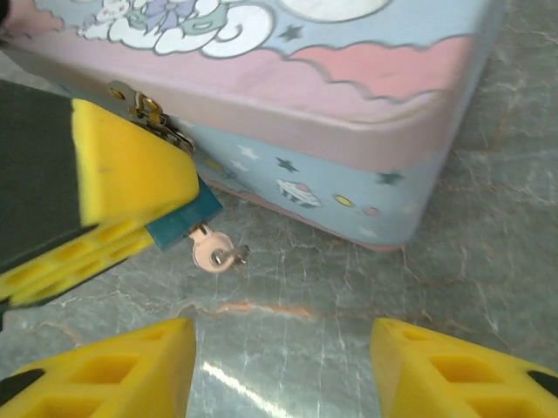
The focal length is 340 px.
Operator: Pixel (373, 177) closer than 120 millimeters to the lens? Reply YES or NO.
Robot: YES.
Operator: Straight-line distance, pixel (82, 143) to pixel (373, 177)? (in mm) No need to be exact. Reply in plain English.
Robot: 72 millimeters or so.
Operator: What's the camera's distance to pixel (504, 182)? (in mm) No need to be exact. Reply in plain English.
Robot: About 144 millimeters.
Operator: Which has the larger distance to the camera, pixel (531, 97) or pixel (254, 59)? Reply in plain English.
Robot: That would be pixel (531, 97).
